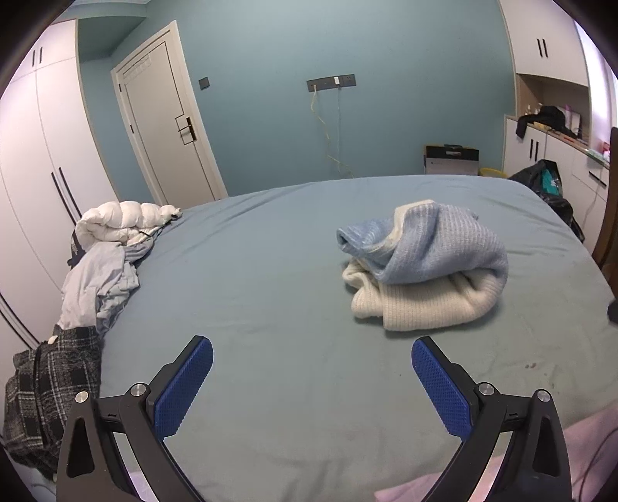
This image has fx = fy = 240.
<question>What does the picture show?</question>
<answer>A gripper's view of a bed with a bundle of blue and cream knitwear on it in a bedroom.</answer>
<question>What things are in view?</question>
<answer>Bed, folded knitwear, clothes, door, cabinets, gripper fingers</answer>
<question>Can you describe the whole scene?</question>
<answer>A large bed with a blue-green sheet fills the middle of a room with blue walls, and a bundle of blue and cream knitwear lies on it. Clothes are piled along the left edge of the bed, near tall white cabinets and a closed door. Two black gripper fingers with blue pads reach in from the bottom.</answer>
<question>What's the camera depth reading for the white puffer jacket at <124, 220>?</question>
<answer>about 69.4 centimetres</answer>
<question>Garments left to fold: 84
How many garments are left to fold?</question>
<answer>There are 84 garments left to fold.</answer>
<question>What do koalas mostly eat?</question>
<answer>Eucalyptus leaves</answer>
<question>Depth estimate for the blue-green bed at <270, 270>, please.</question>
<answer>about 52.3 centimetres</answer>
